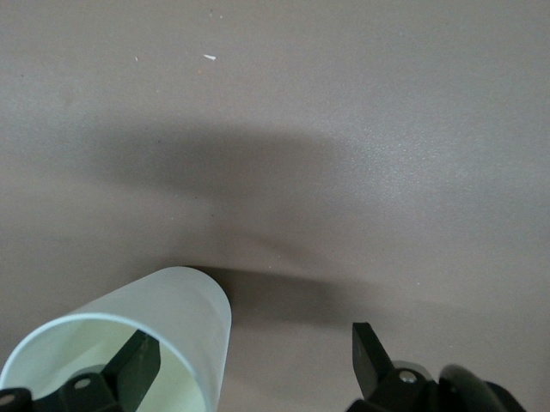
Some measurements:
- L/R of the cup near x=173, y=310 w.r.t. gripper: Left.
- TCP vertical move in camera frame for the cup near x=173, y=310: Up.
